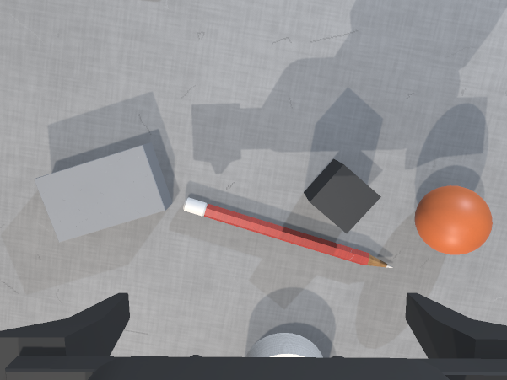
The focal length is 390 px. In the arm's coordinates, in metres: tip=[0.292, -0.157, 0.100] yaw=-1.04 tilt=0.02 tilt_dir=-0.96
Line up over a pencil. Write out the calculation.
Pencil: at (282, 233)
Where the gripper would land: (261, 230)
Error right in the picture ≈ 0.012 m
Error up in the picture ≈ -0.001 m
Picture right, in the arm's axes = (cos(yaw), sin(yaw)) = (cos(-1.04), sin(-1.04)) = (0.506, -0.862)
Picture up, in the arm's axes = (-sin(yaw), cos(yaw)) = (0.862, 0.506)
Move = error right × picture right + error up × picture up = 0.012 × (0.506, -0.862) + (-0.001) × (0.862, 0.506) = (0.005, -0.011) m
Target = tip + move = (0.292, -0.157) + (0.005, -0.011) = (0.297, -0.168) m
Length of the move = √(0.005² + (-0.011)²) = 0.012 m
Lined up before moving (within 0.02 m)? 0.012 < 0.02, so yes
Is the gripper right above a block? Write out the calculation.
Block: at (341, 196)
Where the gripper would land: (261, 230)
Error right in the picture ≈ 0.044 m
Error up in the picture ≈ 0.025 m
Picture right, in the arm's axes = (cos(yaw), sin(yaw)) = (cos(-1.04), sin(-1.04)) = (0.506, -0.862)
Picture up, in the arm's axes = (-sin(yaw), cos(yaw)) = (0.862, 0.506)
Move = error right × picture right + error up × picture up = 0.044 × (0.506, -0.862) + 0.025 × (0.862, 0.506) = (0.044, -0.025) m
Target = tip + move = (0.292, -0.157) + (0.044, -0.025) = (0.336, -0.182) m
Length of the move = √(0.044² + (-0.025)²) = 0.051 m
Lined up (within 0.02 m)? 0.051 ≥ 0.02, so no
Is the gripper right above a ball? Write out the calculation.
Ball: at (453, 220)
Where the gripper would land: (261, 230)
Error right in the picture ≈ 0.102 m
Error up in the picture ≈ 0.013 m
Picture right, in the arm's axes = (cos(yaw), sin(yaw)) = (cos(-1.04), sin(-1.04)) = (0.506, -0.862)
Picture up, in the arm's axes = (-sin(yaw), cos(yaw)) = (0.862, 0.506)
Move = error right × picture right + error up × picture up = 0.102 × (0.506, -0.862) + 0.013 × (0.862, 0.506) = (0.063, -0.081) m
Target = tip + move = (0.292, -0.157) + (0.063, -0.081) = (0.355, -0.238) m
Length of the move = √(0.063² + (-0.081)²) = 0.103 m
Lined up (within 0.02 m)? 0.103 ≥ 0.02, so no
